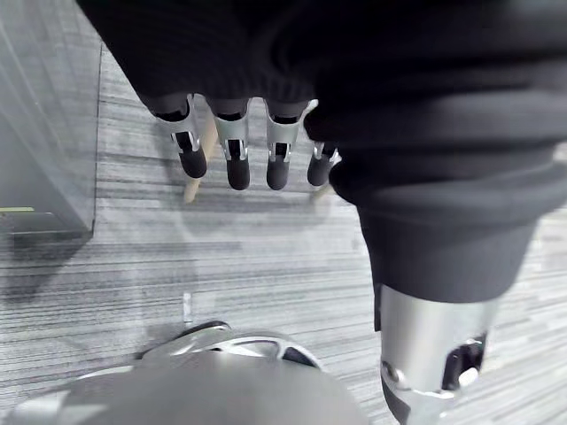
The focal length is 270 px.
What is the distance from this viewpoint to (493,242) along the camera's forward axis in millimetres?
70

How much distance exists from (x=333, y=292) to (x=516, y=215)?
26.85 inches

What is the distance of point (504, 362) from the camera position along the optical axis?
90.2cm

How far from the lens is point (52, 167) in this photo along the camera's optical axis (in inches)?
15.02

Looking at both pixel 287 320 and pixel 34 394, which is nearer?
pixel 34 394

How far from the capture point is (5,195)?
342 mm

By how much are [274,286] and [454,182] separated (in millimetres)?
621

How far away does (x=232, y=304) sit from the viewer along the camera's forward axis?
1.986 feet

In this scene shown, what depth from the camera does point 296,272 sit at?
690 millimetres

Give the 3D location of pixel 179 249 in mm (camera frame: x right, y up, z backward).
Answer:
(-246, -62, -592)

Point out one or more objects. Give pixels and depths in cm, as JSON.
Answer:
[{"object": "grey panel", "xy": [40, 132], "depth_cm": 35.8}]

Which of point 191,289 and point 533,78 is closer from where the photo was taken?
point 533,78

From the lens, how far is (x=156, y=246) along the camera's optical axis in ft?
1.888

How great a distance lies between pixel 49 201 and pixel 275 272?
0.447 metres

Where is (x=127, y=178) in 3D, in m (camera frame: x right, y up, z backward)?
(-0.358, 0.093, -0.588)

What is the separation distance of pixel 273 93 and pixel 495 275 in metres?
0.081

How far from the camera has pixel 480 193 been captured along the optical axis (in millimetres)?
63

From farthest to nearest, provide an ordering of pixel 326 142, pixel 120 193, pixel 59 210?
pixel 120 193
pixel 59 210
pixel 326 142
